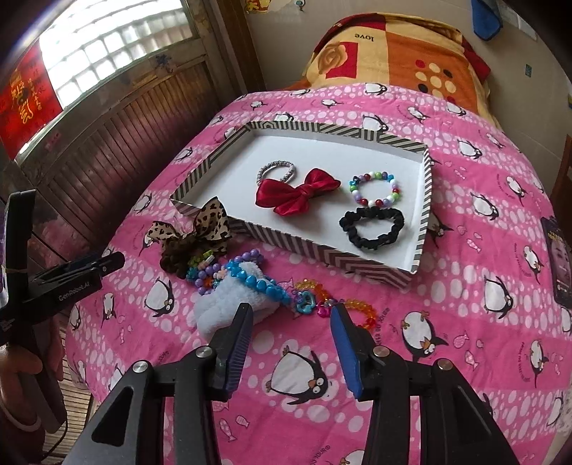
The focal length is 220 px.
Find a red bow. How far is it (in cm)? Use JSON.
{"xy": [289, 200], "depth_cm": 25.6}
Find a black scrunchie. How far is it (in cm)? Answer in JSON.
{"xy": [370, 212], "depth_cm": 23.9}
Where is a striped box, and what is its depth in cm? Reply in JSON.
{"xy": [370, 268], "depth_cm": 19.1}
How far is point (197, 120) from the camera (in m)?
0.589
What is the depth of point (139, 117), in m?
0.399
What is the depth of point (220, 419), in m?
0.159
